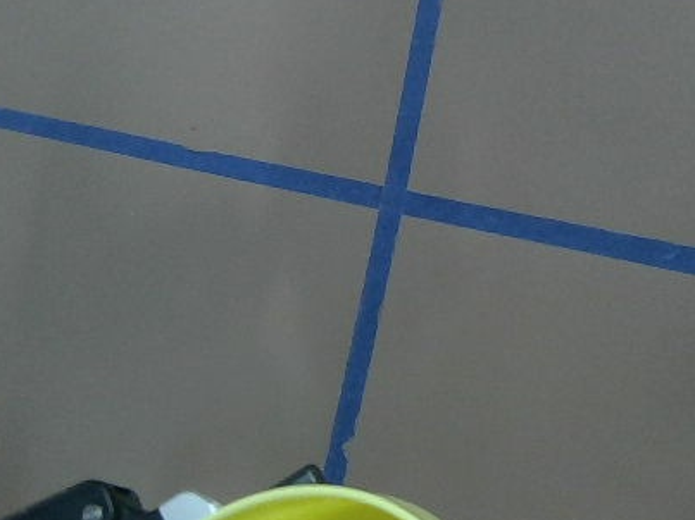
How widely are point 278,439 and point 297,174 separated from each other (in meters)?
0.114

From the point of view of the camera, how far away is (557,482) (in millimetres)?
303

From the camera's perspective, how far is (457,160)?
0.316 meters

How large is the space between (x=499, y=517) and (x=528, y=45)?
0.607 feet

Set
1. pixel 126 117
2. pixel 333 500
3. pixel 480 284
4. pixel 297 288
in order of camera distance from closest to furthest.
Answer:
pixel 333 500 < pixel 480 284 < pixel 297 288 < pixel 126 117

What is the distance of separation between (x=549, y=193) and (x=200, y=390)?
174 millimetres

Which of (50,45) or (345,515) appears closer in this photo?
(345,515)

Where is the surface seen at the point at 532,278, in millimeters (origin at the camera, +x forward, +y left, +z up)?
(305, -71, -7)

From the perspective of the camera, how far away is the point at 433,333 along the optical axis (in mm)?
320

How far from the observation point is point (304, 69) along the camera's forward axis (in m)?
0.340

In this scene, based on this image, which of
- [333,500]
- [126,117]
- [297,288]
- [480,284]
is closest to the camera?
[333,500]

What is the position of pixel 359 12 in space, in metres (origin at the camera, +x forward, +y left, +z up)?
(0.331, -0.005, 0.104)

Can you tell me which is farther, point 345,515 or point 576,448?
point 576,448

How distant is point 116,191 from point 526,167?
0.621 feet

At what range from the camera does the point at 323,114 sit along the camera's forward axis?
33.7cm

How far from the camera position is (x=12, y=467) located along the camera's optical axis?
1.294ft

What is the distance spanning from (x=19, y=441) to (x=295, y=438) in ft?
0.472

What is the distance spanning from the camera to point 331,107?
33.6cm

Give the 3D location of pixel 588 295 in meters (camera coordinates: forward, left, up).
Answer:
(0.297, -0.091, -0.013)

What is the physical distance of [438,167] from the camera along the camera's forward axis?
31.9cm

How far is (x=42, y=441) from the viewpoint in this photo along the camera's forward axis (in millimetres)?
388

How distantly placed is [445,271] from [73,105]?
0.649 ft
